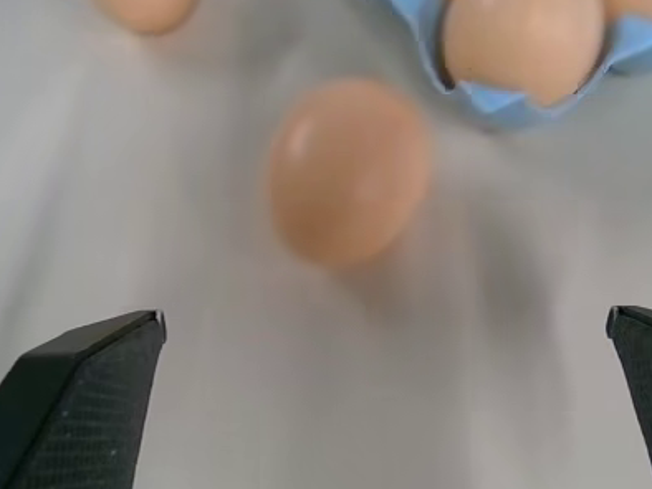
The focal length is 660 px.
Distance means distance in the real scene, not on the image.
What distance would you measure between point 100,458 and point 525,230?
117mm

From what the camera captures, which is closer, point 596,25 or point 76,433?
point 76,433

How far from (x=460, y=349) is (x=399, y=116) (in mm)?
56

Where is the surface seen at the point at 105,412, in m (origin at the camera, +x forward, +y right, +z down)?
(0.079, -0.027, 0.020)

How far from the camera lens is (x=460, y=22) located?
0.547 feet

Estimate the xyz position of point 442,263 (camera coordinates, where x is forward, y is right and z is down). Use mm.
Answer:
(160, 29, 5)

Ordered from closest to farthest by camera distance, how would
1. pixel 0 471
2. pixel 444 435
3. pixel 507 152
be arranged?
1. pixel 0 471
2. pixel 444 435
3. pixel 507 152

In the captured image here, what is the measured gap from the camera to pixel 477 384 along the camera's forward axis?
0.142m

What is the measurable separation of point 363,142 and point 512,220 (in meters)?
0.045

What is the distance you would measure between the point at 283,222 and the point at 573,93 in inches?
3.26

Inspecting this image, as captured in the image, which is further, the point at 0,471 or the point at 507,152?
the point at 507,152

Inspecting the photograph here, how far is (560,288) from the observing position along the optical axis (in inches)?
5.92

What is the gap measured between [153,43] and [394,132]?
0.128 metres

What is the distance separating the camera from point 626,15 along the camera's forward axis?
166 millimetres

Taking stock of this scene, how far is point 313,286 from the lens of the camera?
0.163 metres

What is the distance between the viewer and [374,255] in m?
0.161

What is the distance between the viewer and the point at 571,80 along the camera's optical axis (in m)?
0.163

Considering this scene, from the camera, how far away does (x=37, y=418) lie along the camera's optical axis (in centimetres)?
6.5

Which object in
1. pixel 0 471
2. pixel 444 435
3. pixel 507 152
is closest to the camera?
pixel 0 471

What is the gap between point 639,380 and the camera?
93 millimetres

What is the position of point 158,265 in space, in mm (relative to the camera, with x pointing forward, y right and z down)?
(180, -45, 6)

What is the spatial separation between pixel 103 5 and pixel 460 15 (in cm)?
12.1

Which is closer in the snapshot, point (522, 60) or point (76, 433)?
point (76, 433)
